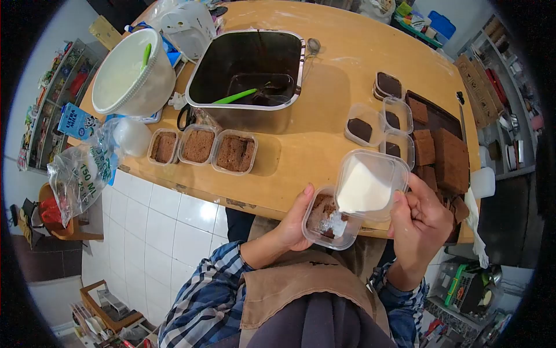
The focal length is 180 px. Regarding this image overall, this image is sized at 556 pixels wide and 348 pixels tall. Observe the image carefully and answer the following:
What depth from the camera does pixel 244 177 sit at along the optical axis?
34.1cm

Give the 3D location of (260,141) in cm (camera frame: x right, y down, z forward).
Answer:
(-3.5, -6.7, 34.9)

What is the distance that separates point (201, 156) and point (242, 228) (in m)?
0.294

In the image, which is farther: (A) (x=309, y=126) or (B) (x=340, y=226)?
(A) (x=309, y=126)

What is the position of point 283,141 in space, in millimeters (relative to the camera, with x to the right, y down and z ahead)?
(11, -65, 346)

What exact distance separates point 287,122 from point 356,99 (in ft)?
0.554

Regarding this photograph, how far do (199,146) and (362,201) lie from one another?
290 millimetres

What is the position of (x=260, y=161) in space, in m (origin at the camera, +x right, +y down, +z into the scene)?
(-0.034, -0.027, 0.345)

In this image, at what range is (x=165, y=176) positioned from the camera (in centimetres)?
34.6

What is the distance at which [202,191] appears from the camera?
33.9 cm

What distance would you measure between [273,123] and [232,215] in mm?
347

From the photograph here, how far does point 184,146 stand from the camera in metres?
0.312

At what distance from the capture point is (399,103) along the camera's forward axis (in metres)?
0.332

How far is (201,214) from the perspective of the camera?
105.8 centimetres

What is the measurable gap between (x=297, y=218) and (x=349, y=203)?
7.4cm

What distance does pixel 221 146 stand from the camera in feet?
1.020

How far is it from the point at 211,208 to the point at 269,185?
85.6 cm

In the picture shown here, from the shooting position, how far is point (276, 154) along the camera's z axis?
343 mm

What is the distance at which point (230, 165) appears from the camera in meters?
0.304
